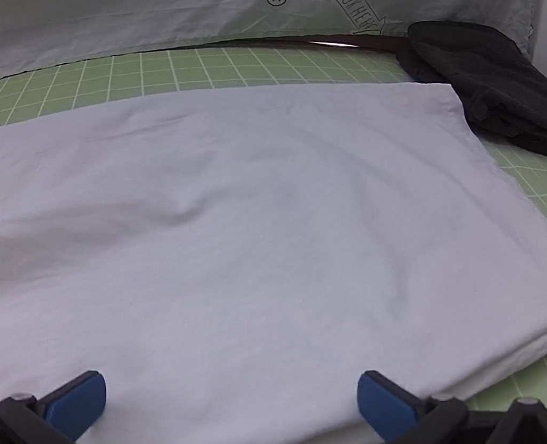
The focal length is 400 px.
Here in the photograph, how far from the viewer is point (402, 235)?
0.843 feet

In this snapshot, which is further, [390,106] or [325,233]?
[390,106]

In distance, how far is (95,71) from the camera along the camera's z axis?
1.433 feet

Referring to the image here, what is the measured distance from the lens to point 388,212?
0.272 meters

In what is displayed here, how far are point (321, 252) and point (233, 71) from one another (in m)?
0.305

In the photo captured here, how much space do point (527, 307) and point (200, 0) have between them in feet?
1.688

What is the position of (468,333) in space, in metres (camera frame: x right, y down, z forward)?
(0.115, 0.061, 0.206)

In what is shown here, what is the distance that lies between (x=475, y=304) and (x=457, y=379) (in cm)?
6.5

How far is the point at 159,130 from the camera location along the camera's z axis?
31.6 centimetres

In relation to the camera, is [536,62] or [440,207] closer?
[440,207]

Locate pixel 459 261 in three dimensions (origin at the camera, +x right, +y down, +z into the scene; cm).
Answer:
(12.6, 2.3, 24.7)

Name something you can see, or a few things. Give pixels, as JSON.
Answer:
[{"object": "folded black garment", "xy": [503, 89]}]

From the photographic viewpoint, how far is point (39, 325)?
0.564 feet

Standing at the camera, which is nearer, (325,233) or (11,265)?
(11,265)

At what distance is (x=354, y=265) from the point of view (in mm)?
233

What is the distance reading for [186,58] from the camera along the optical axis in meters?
0.481

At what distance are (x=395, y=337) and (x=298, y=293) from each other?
59 millimetres

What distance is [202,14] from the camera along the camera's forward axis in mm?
491
